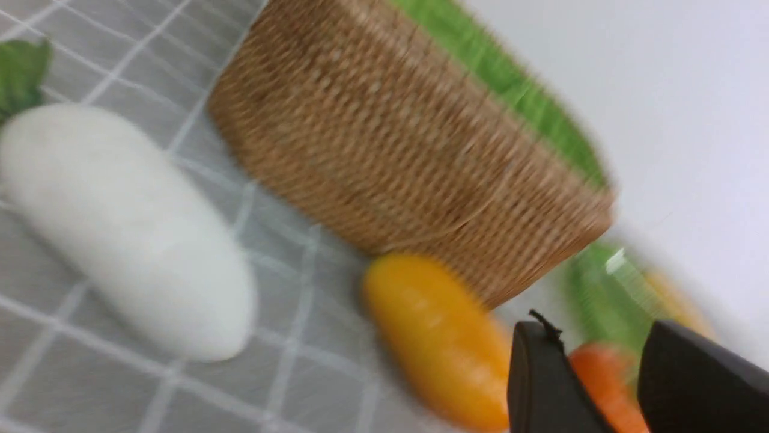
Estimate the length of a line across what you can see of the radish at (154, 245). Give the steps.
True size: about 14.0 cm
Endpoints: (21, 113), (249, 339)
Size in the image = sqrt((249 - 21)^2 + (339 - 113)^2) = 321 px
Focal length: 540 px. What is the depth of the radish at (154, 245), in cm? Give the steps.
Distance = focal length * true size / size in the image = 540 * 14.0 / 321 = 23.6 cm
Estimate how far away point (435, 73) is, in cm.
28.8
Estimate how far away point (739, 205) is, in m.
0.839
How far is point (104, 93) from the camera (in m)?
0.306
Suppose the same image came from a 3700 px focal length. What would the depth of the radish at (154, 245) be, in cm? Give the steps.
Distance = focal length * true size / size in the image = 3700 * 14.0 / 321 = 161.4 cm
